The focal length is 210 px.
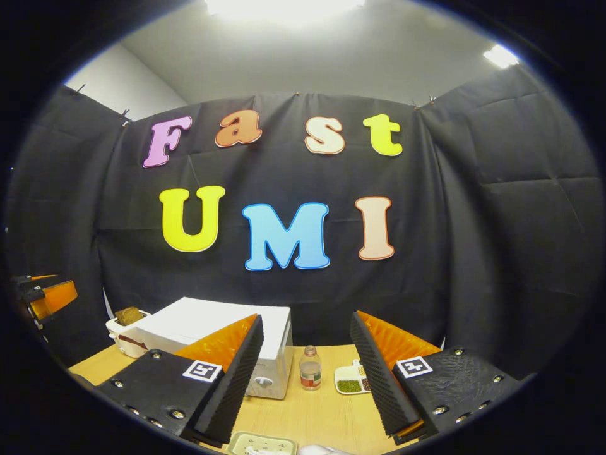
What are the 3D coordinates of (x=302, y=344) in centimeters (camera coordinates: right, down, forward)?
(-0.5, 62.3, 81.1)

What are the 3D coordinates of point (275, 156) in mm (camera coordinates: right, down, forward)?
(-122, -360, 848)

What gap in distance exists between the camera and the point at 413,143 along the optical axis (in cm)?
87.0

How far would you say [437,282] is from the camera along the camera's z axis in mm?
788

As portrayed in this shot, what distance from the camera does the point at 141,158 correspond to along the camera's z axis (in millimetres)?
773

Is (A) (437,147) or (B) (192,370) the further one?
(A) (437,147)

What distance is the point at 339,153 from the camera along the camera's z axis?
0.862 meters

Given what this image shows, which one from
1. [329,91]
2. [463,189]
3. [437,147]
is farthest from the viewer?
[329,91]

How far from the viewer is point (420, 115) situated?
858 mm

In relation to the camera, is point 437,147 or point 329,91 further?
point 329,91

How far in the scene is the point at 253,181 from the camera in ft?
2.751

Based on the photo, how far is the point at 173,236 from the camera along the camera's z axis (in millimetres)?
798

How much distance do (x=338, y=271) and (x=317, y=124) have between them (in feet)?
2.579

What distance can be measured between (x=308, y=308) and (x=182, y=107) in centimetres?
139.3

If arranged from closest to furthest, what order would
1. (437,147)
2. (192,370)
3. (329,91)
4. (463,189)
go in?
(192,370) → (463,189) → (437,147) → (329,91)

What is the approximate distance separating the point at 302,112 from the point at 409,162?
1.995 feet

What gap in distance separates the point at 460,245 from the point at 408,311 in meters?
0.430

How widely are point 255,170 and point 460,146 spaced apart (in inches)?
36.06

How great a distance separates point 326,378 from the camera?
482 mm

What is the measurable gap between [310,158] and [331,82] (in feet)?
2.715

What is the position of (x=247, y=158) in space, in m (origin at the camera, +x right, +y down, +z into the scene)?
(-0.248, -0.354, 0.841)

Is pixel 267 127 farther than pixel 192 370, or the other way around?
pixel 267 127

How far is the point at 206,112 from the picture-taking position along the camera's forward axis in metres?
0.838
